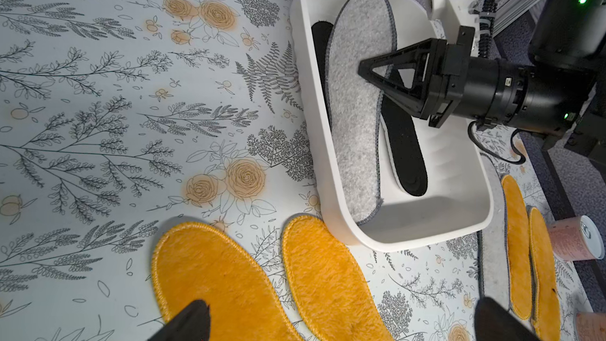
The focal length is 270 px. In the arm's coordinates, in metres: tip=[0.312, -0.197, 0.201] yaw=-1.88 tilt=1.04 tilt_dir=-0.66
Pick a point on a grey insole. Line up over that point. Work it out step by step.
Grey insole: at (354, 116)
Going straight down, the gripper lands at: (233, 308)
Gap right in the image ~ 0.088 m
Gap up in the image ~ 0.176 m
Image right, in the arm's axes = (cos(yaw), sin(yaw)) = (cos(-1.88), sin(-1.88)) = (-0.304, -0.953)
Image up, in the arm's axes = (-sin(yaw), cos(yaw)) = (0.953, -0.304)
Move = gap right * image right + gap up * image up = 0.088 * (-0.304, -0.953) + 0.176 * (0.953, -0.304) = (0.141, -0.137) m
New position = tip + move = (0.312, -0.197) + (0.141, -0.137) = (0.453, -0.334) m
Distance to move = sqrt(0.141**2 + (-0.137)**2) = 0.197 m
Lined up to begin with (within 0.02 m)? 0.197 >= 0.02, so no
